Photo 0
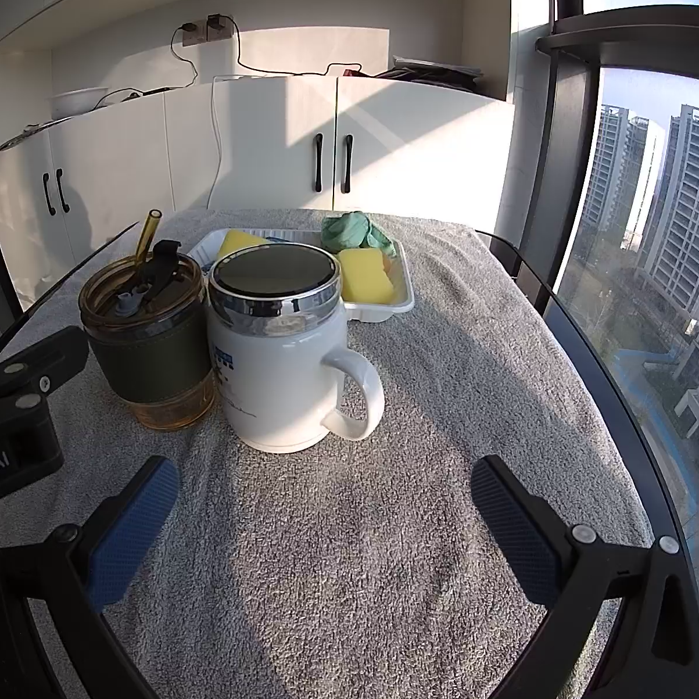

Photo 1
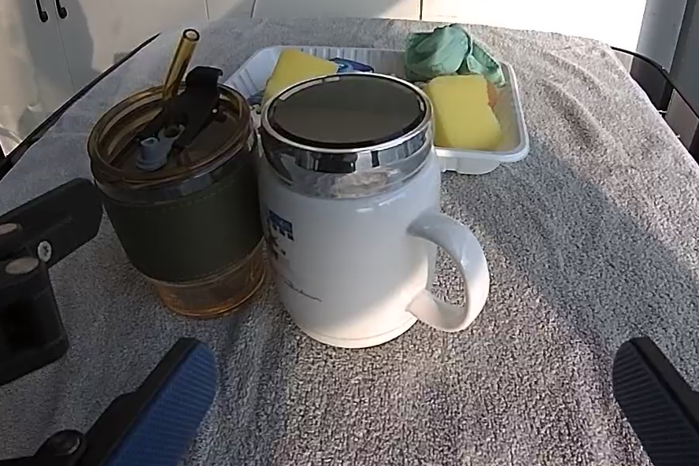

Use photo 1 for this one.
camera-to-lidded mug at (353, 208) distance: 19.4 centimeters
